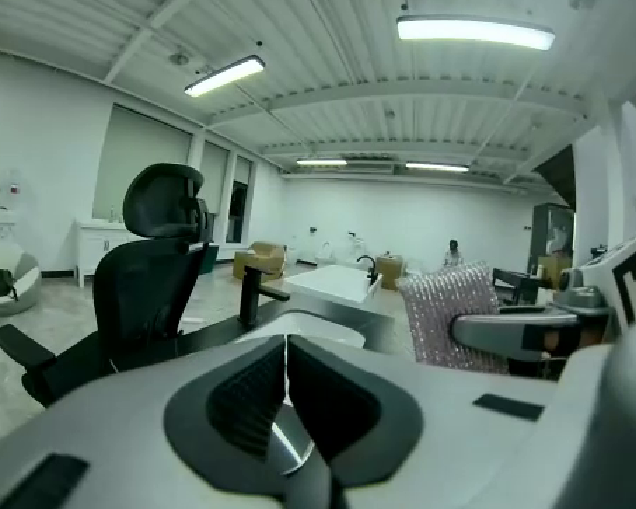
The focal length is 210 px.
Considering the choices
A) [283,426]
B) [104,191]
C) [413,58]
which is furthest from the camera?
[104,191]

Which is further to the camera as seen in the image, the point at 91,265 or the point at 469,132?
the point at 469,132

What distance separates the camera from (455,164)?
140.54 inches

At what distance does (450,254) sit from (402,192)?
1691 millimetres

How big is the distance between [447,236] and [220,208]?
494.9 centimetres

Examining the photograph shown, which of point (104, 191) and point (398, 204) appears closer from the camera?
point (104, 191)

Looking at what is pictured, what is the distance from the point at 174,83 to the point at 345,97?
2.388 metres

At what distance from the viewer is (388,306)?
3326 mm

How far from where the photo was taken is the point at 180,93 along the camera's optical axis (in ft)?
7.286

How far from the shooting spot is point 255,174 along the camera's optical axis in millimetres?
4661

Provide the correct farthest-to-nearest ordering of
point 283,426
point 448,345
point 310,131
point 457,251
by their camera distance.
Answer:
point 457,251 → point 310,131 → point 283,426 → point 448,345

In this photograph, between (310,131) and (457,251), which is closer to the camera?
(310,131)

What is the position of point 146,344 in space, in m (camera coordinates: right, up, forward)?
(-0.509, -0.291, 0.500)

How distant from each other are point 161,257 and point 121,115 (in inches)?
137.67

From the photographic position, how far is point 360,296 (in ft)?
5.588

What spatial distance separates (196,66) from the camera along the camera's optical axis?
171.0 centimetres

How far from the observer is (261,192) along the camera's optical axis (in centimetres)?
487.1

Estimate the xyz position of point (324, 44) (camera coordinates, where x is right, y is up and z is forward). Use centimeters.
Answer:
(14.0, 204.5, 151.5)

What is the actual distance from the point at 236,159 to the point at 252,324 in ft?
14.631

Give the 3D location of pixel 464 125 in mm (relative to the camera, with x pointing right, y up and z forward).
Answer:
(2288, 1865, 2599)

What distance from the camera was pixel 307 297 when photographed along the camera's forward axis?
0.961m

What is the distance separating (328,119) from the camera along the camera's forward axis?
10.120 ft

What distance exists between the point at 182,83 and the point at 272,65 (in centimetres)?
138.7
